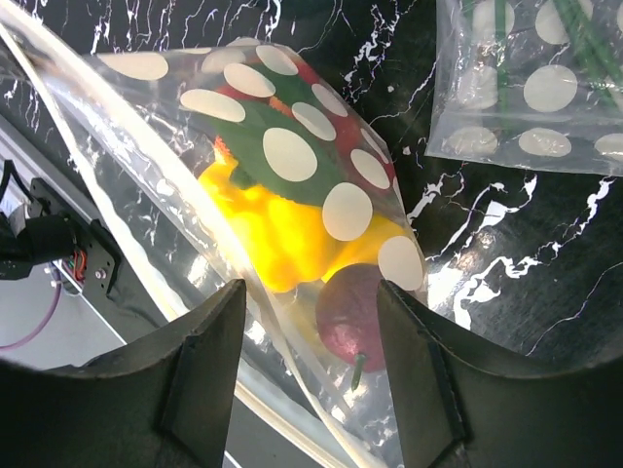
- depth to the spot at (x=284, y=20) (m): 0.322
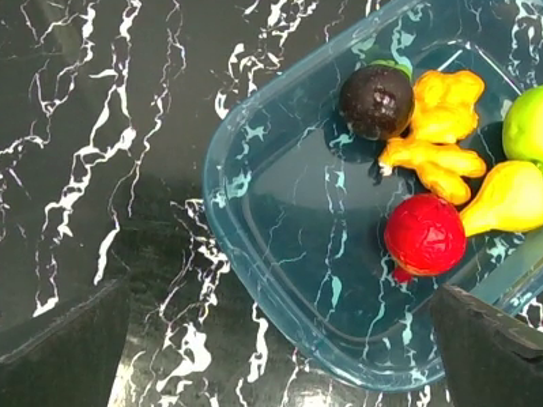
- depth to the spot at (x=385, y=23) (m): 0.433
